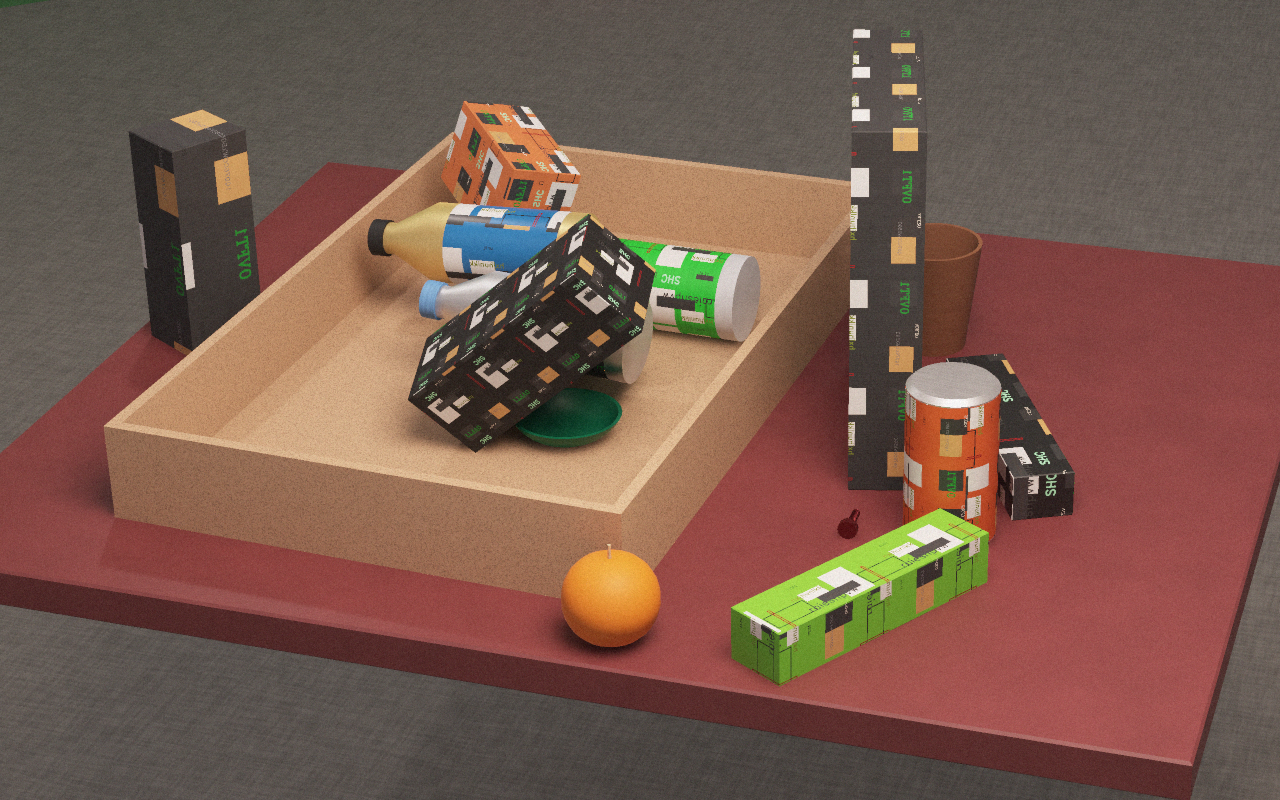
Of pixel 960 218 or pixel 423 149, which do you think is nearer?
pixel 960 218

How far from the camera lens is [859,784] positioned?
2.949 m

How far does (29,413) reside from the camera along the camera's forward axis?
3.756 metres

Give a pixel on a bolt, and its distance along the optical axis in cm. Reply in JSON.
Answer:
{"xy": [849, 525], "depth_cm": 200.7}

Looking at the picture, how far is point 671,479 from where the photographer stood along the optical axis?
198.8cm

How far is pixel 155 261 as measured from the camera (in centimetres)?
229.3

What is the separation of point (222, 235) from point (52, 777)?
94.1cm

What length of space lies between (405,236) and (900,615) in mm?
603

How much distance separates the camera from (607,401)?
2.172m

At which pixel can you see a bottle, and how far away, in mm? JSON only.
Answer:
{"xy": [469, 238], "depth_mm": 2262}

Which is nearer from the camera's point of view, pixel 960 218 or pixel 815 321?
pixel 815 321

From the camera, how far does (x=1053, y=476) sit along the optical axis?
79.47 inches

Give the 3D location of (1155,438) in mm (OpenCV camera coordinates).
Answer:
(389, 29, 2137)

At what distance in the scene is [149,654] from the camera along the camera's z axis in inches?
126.42

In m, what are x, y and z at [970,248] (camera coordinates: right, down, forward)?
(0.265, -0.122, 2.271)

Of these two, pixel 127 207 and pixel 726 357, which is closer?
pixel 726 357

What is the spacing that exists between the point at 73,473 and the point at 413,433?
257mm

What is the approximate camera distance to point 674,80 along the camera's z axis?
4.813 m

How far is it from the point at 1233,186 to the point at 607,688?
2690 millimetres
